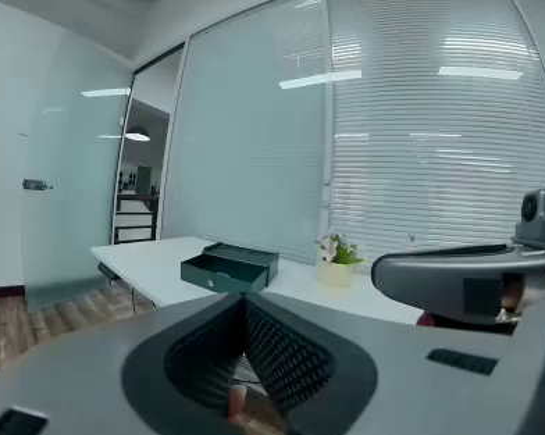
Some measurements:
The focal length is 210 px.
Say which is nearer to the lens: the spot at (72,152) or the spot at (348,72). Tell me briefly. The spot at (348,72), by the look of it.
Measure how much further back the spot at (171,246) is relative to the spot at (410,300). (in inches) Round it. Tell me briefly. By about 35 in.
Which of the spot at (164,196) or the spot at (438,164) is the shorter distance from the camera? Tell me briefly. The spot at (438,164) is nearer.
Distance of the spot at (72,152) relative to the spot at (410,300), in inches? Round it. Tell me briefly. About 93 in apart.
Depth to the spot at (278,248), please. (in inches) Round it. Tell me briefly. Roughly 42 in.
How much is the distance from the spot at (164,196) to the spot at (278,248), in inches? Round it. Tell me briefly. Straight line: 38 in.
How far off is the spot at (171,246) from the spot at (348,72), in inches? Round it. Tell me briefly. I'd say 49 in.
